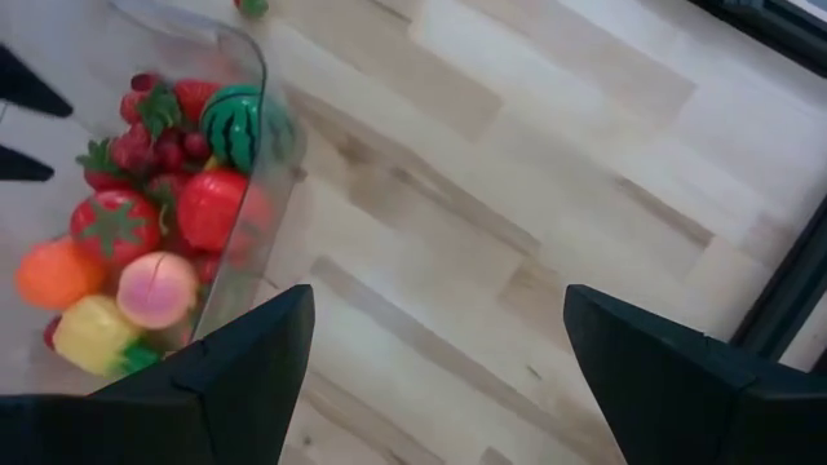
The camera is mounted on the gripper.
Which direction, right or left, do you sweep the small red toy strawberry @ 105,176 to get it farther from the gripper, as the camera sees it? left
Would a person facing the camera need to reach to their left to get the small red toy strawberry @ 105,176? no
